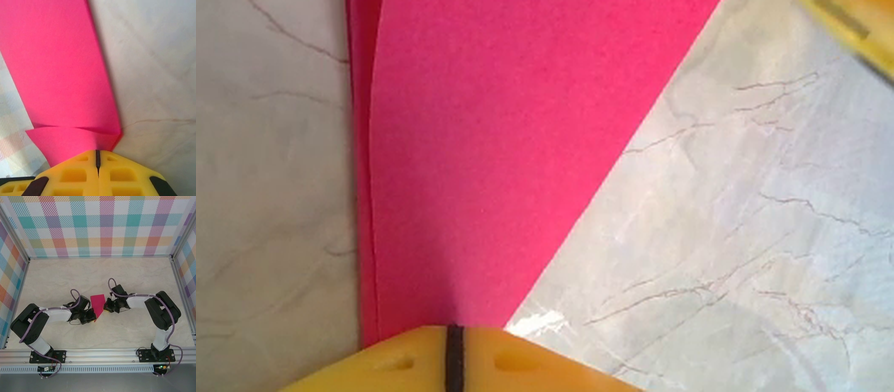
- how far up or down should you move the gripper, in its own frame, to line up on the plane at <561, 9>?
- The plane at <561, 9> is 1.9 in up.
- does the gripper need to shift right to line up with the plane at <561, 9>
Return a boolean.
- True
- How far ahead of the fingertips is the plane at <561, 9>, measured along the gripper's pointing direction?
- The plane at <561, 9>: 0.5 in.
